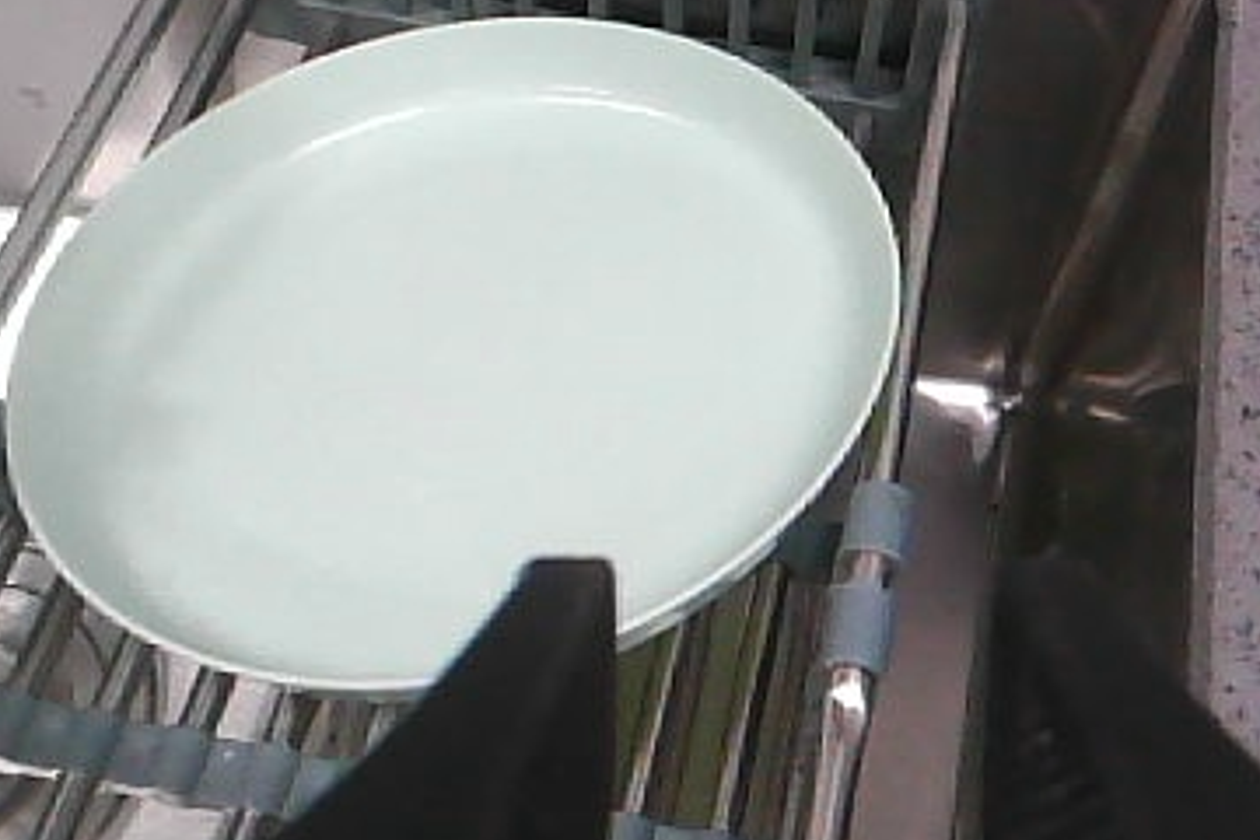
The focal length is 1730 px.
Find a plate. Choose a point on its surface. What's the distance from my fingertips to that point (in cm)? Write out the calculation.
Where the fingertips would meet: at (812, 682), depth ≈ 12.0 cm
Plate: at (491, 292), depth ≈ 38.8 cm
Forward = object depth - fingertip depth = 38.8 - 12.0 = 26.8 cm
Right of the fingertips ≈ -7.2 cm
Down from the fingertips ≈ -2.1 cm
Total distance = √(forward² + right² + down²) = √(26.8² + (-7.2)² + (-2.1)²) = 27.8 cm
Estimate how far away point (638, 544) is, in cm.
33.6
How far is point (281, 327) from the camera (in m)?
0.383
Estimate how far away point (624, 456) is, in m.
0.354
